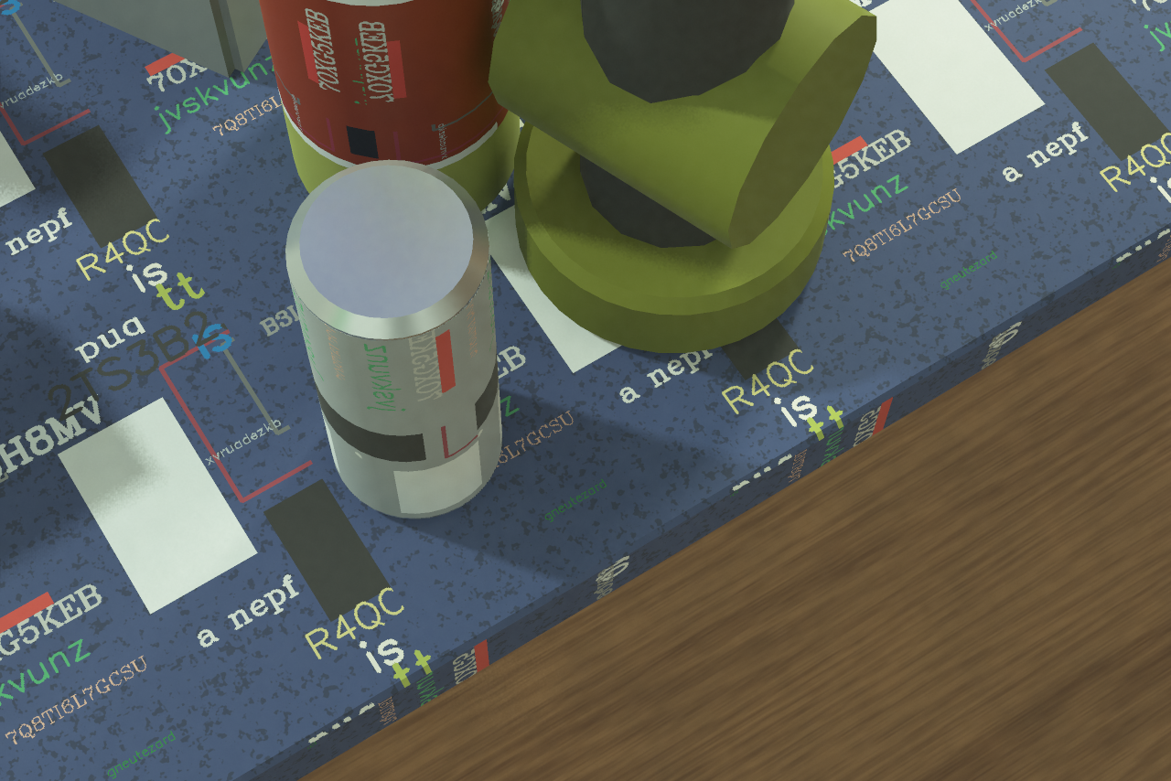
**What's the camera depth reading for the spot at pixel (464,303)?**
57.7 centimetres.

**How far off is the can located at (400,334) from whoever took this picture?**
57.2 centimetres.

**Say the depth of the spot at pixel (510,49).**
63.2 centimetres.

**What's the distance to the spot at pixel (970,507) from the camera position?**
171.2 centimetres.

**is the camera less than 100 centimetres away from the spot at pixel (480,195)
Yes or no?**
Yes.

